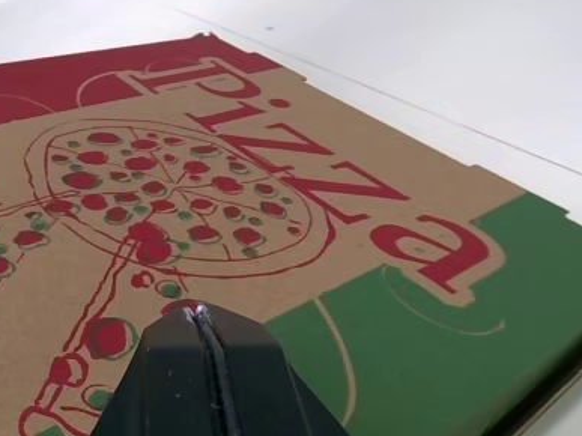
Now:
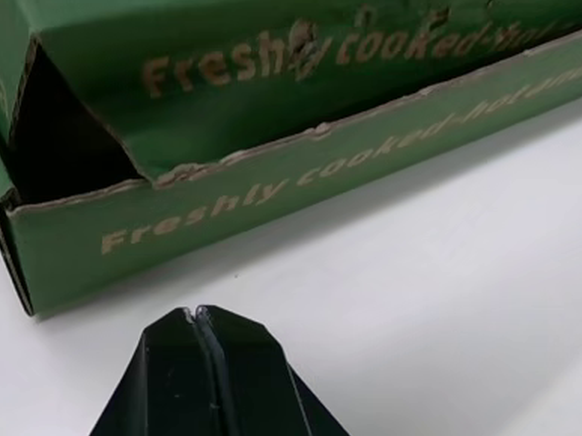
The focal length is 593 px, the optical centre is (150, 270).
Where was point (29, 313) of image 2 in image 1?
out of view
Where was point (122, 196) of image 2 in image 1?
out of view
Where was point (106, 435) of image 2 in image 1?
on the gripper
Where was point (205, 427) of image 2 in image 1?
on the gripper
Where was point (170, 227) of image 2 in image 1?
out of view
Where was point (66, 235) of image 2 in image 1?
out of view
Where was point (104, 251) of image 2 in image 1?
out of view
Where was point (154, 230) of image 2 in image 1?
out of view
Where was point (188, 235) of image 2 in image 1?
out of view
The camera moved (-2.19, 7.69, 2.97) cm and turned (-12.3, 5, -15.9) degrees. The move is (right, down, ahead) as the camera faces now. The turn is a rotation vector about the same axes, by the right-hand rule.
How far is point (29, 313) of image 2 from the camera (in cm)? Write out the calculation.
In image 1: out of view, so can't triangulate
Estimated depth ≈ 11.8 cm
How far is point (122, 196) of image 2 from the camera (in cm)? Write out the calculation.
In image 1: out of view, so can't triangulate
Estimated depth ≈ 9.1 cm
